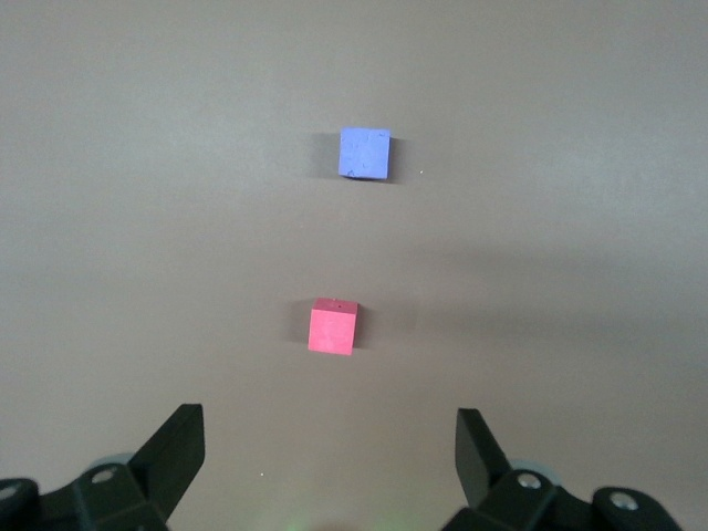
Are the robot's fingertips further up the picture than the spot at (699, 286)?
No
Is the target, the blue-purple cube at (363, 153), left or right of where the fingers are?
Right
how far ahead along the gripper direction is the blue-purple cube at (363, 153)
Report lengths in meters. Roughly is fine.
Approximately 0.39 meters
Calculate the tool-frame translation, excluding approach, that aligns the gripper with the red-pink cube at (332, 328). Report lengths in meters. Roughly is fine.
0.02 meters left, 0.05 meters down
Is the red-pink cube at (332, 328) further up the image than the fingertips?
Yes
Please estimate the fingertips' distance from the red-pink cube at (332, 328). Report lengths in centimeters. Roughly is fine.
Approximately 42 centimeters
